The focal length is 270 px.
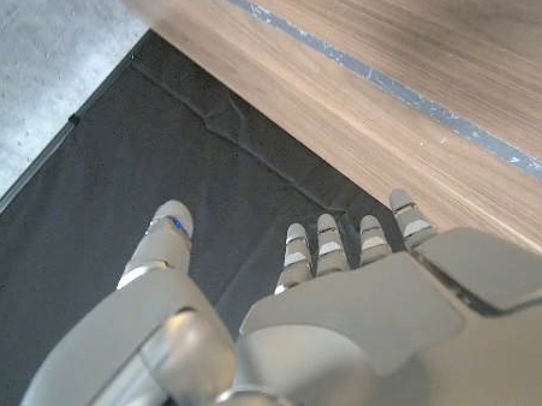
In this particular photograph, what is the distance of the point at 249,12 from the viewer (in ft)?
1.192

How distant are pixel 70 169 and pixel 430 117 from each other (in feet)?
2.791

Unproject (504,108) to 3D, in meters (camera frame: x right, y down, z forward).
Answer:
(0.181, -0.067, 0.195)

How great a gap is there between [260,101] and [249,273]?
12.93 inches

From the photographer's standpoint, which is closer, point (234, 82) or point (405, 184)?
point (405, 184)

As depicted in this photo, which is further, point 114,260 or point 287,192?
point 114,260

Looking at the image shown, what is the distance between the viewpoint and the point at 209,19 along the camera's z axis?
471 millimetres

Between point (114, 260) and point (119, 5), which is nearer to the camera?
point (114, 260)

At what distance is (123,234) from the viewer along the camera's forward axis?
62.5 centimetres

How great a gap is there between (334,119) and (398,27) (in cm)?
18.2

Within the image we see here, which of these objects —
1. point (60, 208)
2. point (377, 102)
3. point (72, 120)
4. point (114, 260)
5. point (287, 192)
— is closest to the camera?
point (377, 102)

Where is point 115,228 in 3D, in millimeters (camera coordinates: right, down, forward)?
(-349, 55, 638)

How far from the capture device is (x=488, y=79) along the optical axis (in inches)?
7.42

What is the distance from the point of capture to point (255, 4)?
340 mm

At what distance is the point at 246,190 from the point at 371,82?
0.342 meters

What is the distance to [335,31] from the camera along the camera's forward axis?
271 mm

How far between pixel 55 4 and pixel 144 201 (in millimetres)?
512

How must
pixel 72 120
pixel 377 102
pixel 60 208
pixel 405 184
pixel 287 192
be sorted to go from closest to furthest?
pixel 377 102, pixel 405 184, pixel 287 192, pixel 60 208, pixel 72 120

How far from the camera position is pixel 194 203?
0.600m

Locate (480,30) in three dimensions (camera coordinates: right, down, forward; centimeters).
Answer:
(14.1, -10.7, 17.2)

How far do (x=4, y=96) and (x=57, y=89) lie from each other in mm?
112

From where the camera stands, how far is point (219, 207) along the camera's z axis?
1.896 ft

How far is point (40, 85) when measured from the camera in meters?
0.778
